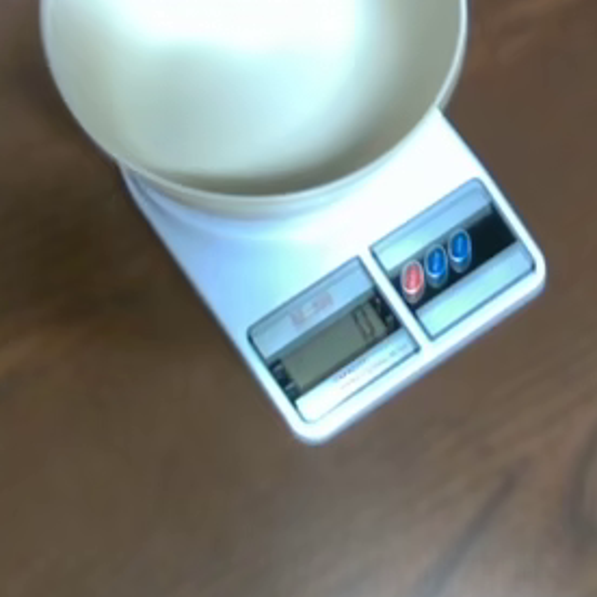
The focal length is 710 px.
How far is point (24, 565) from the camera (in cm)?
33.8
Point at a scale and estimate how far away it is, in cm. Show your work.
Location: (355, 288)
Endpoints: (215, 315), (463, 145)
Size in the image = √((463 − 215)² + (315 − 145)²) = 301 px
Real size ≈ 15.1 cm
Distance = focal length × real size ÷ size in the image = 710 × 15.1 ÷ 301 = 35.6 cm
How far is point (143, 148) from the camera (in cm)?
31.8
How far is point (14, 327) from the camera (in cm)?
35.7
